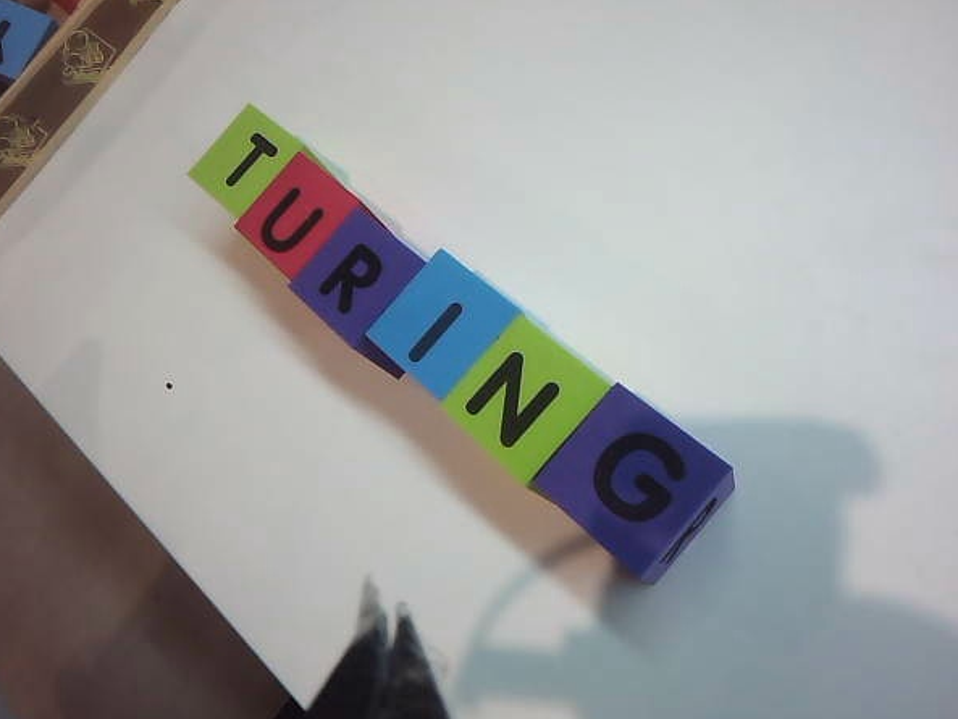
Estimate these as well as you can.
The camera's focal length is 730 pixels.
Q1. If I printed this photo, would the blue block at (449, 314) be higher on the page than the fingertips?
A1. Yes.

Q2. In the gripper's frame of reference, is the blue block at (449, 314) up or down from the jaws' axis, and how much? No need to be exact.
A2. You'd move 7 cm down.

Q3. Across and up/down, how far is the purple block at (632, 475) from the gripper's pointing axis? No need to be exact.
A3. You'd move 7 cm right and 10 cm down.

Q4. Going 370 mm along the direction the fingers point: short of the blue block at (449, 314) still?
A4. No

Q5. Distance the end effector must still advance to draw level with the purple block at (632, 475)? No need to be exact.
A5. 14 cm along the approach axis.

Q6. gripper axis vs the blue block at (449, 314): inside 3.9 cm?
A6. No

